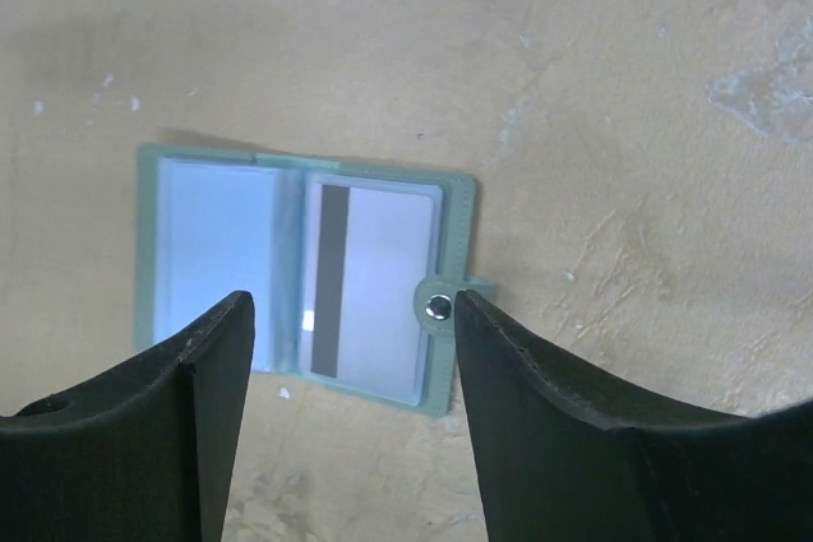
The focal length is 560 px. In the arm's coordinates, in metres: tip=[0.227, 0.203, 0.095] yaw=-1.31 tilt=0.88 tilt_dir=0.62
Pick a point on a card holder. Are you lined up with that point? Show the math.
Card holder: at (327, 235)
Spot straight below the gripper: (436, 263)
Error right in the image ≈ -0.047 m
Error up in the image ≈ 0.010 m
Image right, in the arm's axes = (cos(yaw), sin(yaw)) = (cos(-1.31), sin(-1.31)) = (0.258, -0.966)
Image up, in the arm's axes = (-sin(yaw), cos(yaw)) = (0.966, 0.258)
Move = error right × image right + error up × image up = -0.047 × (0.258, -0.966) + 0.010 × (0.966, 0.258) = (-0.002, 0.048) m
New position = tip + move = (0.227, 0.203) + (-0.002, 0.048) = (0.225, 0.251) m
Length of the move = √((-0.002)² + 0.048²) = 0.048 m
Lined up (within 0.02 m)? 0.048 ≥ 0.02, so no
